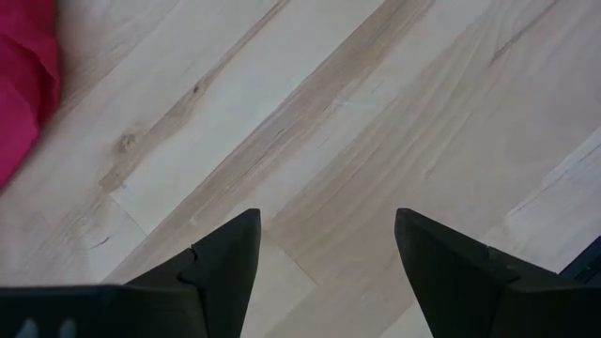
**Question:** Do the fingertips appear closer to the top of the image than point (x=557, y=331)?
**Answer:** Yes

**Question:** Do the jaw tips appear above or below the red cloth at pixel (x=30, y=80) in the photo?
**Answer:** Below

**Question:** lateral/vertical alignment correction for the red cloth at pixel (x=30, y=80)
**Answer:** Left by 17.0 centimetres and up by 4.6 centimetres

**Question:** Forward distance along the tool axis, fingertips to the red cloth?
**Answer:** 8.7 centimetres

